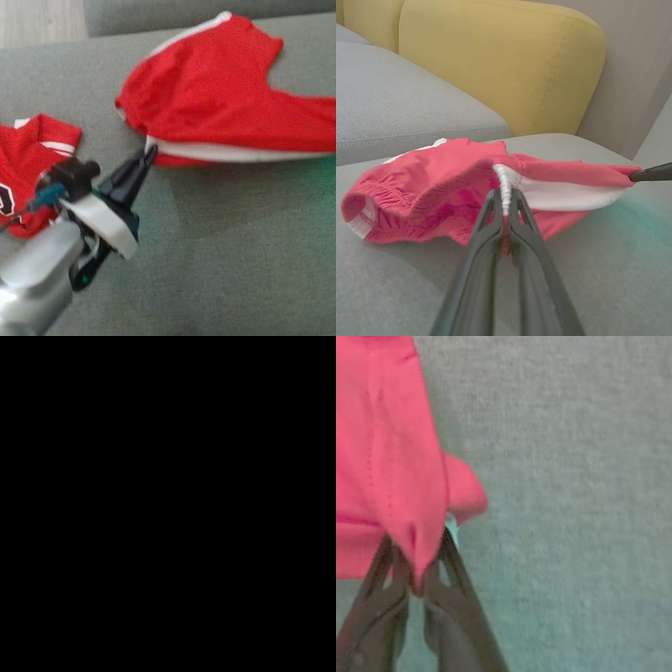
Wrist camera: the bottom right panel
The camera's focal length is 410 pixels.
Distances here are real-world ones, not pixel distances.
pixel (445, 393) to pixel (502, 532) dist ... 0.069 m
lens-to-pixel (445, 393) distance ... 0.185 m
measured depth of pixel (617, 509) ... 0.182 m
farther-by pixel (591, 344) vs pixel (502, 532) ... 0.030 m
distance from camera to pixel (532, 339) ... 0.200 m
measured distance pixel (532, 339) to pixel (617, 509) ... 0.088 m
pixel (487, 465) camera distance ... 0.179 m
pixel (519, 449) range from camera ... 0.183 m
